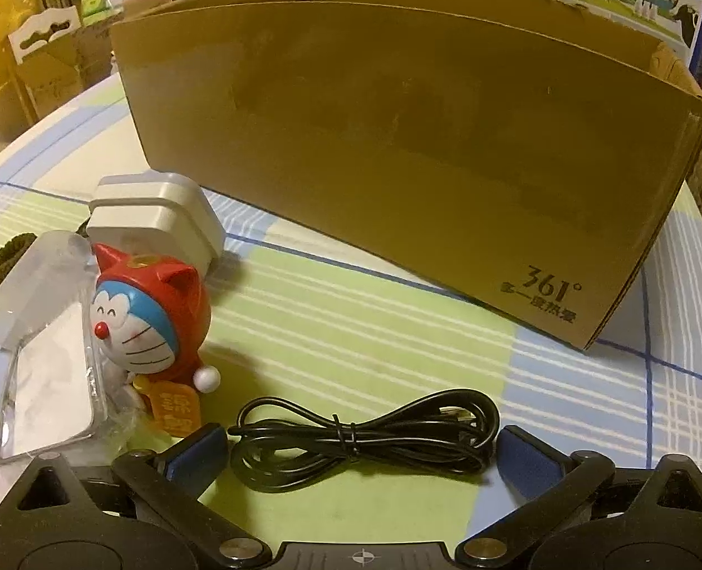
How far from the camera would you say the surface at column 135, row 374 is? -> Estimated at 137mm.
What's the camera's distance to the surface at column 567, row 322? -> I'd estimate 170mm.
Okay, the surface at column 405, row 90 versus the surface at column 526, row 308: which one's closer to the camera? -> Should be the surface at column 405, row 90.
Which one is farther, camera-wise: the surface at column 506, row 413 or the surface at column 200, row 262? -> The surface at column 200, row 262, it's more distant.
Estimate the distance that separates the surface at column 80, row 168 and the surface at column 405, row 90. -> It's about 335mm.
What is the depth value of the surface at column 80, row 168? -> 328mm or so.
